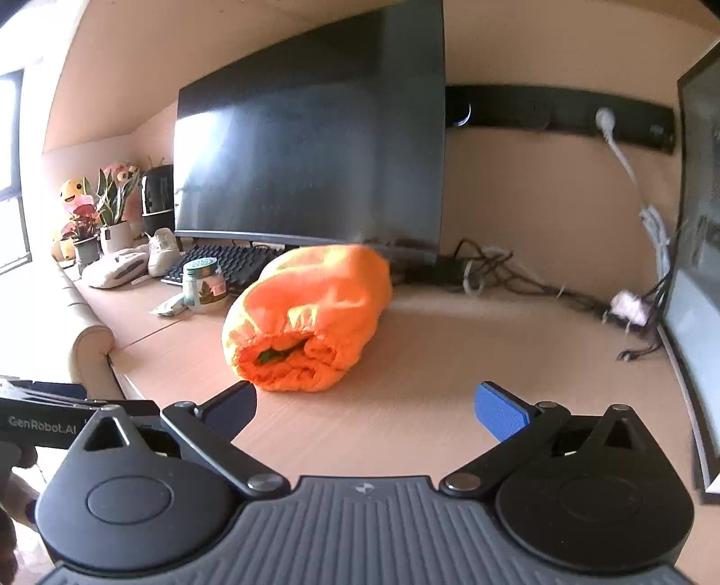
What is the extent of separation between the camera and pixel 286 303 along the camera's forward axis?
34.8 cm

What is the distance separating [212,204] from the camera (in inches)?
26.70

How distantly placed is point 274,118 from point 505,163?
16.71 inches

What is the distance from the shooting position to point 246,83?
54.8cm

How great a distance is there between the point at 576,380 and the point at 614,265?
0.935ft

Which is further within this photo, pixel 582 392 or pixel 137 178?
pixel 137 178

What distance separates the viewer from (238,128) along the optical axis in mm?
584

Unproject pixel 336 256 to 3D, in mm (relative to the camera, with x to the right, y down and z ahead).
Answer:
(-34, -62, 421)

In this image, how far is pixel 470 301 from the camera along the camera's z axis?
0.552 m

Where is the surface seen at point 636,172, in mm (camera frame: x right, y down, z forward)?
(458, -225, 397)

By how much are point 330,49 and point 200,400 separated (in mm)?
559

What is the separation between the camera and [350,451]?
0.281m

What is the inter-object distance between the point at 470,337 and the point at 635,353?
0.833 ft

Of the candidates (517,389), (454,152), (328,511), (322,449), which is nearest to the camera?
(328,511)

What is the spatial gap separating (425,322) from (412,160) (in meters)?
0.234

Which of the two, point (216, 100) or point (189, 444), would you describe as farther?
point (216, 100)

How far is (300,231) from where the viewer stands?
22.43 inches

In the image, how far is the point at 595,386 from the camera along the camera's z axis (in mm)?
326

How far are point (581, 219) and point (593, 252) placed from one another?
63 mm

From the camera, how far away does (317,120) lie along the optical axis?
493 millimetres

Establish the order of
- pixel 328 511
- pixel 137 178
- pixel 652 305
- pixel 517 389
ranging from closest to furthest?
pixel 328 511
pixel 517 389
pixel 652 305
pixel 137 178

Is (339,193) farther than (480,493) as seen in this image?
Yes

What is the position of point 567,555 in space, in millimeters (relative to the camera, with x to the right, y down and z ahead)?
(30, 37, 33)
